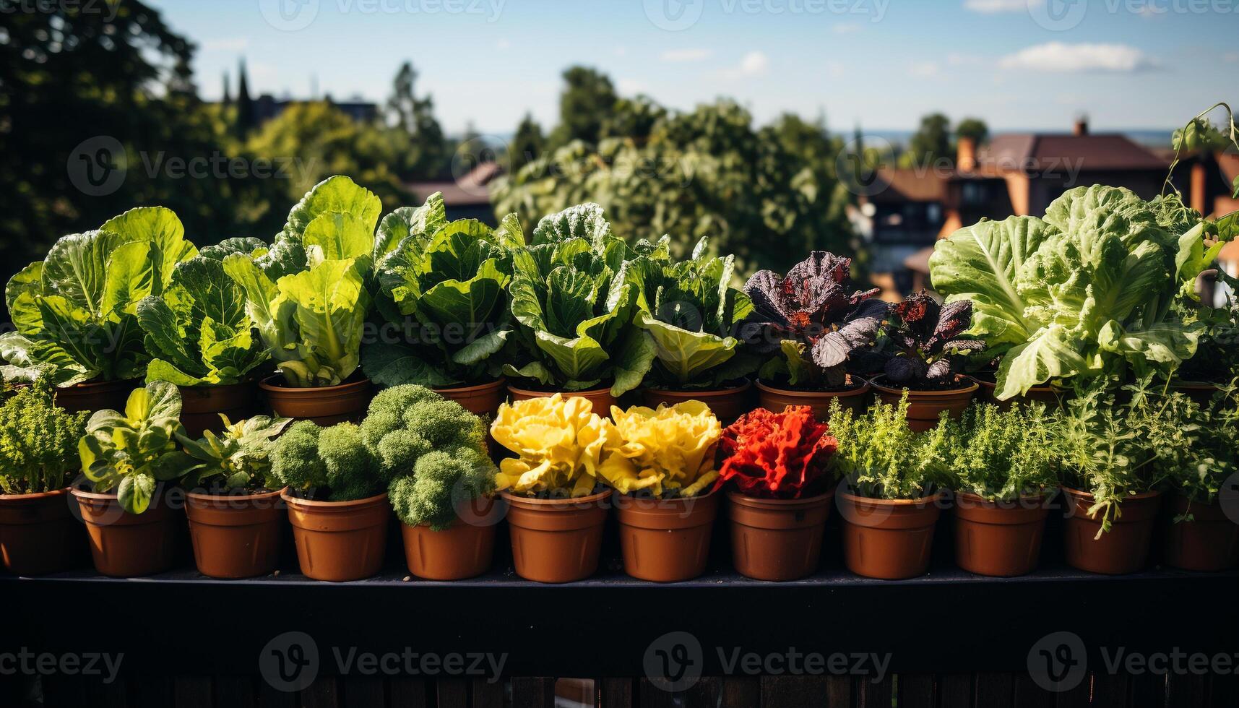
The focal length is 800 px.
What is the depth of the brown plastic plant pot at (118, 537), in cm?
207.2
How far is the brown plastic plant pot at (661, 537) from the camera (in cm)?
198.3
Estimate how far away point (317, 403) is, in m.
2.258
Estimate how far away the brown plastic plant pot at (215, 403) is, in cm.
229.1
